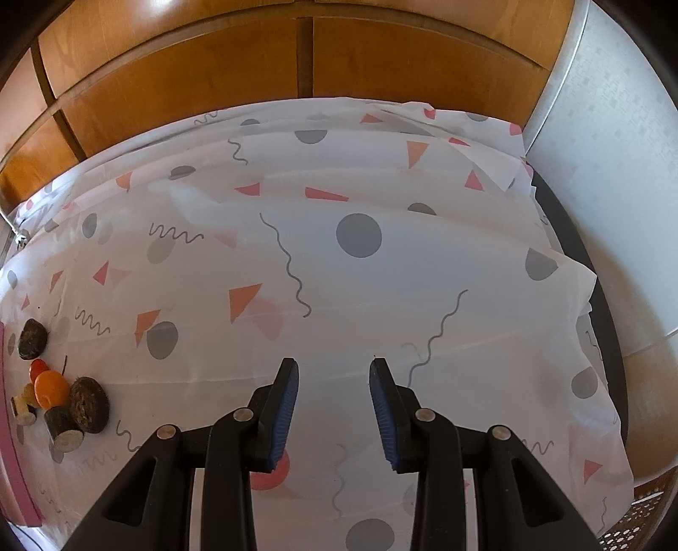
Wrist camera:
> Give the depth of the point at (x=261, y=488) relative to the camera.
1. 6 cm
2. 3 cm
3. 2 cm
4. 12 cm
4. 12 cm
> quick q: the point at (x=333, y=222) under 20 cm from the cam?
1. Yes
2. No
1. Yes
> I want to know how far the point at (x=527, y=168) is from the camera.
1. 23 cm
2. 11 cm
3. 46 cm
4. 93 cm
1. 23 cm
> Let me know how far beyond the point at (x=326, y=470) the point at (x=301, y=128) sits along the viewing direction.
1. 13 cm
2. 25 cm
1. 13 cm
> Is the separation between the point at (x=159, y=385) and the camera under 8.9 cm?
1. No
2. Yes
1. No
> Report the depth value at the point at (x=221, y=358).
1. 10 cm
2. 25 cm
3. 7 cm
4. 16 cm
4. 16 cm
